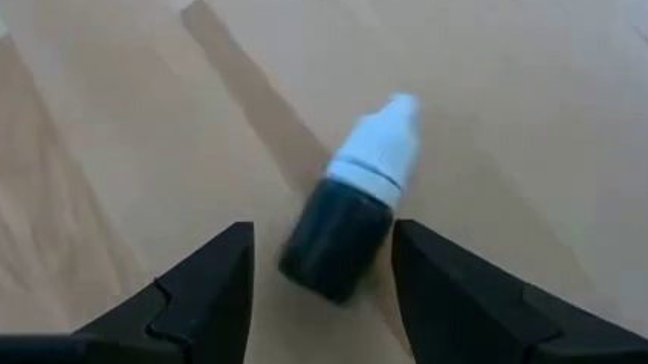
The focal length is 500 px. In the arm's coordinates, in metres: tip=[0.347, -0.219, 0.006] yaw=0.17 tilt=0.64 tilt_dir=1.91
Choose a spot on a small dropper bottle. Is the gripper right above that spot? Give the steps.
Small dropper bottle: pixel (336, 237)
Spot straight below the gripper: (326, 246)
Gap right in the picture ≈ 0.002 m
Gap up in the picture ≈ 0.001 m
Picture right, in the arm's axes = (cos(yaw), sin(yaw)) = (cos(0.17), sin(0.17)) = (0.986, 0.169)
Picture up, in the arm's axes = (-sin(yaw), cos(yaw)) = (-0.169, 0.986)
Move = gap right × picture right + gap up × picture up = 0.002 × (0.986, 0.169) + 0.001 × (-0.169, 0.986) = (0.002, 0.001) m
New position = tip + move = (0.347, -0.219) + (0.002, 0.001) = (0.349, -0.218) m
Length of the move = √(0.002² + 0.001²) = 0.002 m
Lined up (within 0.02 m)? 0.002 < 0.02, so yes
